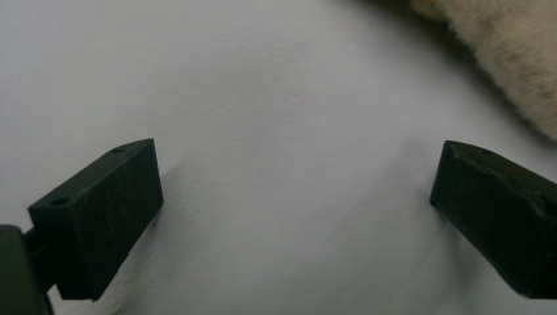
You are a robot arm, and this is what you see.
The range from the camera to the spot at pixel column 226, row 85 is 4.6 inches.
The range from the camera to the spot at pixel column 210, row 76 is 4.7 inches.
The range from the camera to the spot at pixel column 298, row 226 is 3.7 inches.
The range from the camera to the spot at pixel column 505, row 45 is 4.0 inches.
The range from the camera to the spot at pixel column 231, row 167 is 4.0 inches.
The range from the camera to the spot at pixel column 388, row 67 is 4.8 inches.
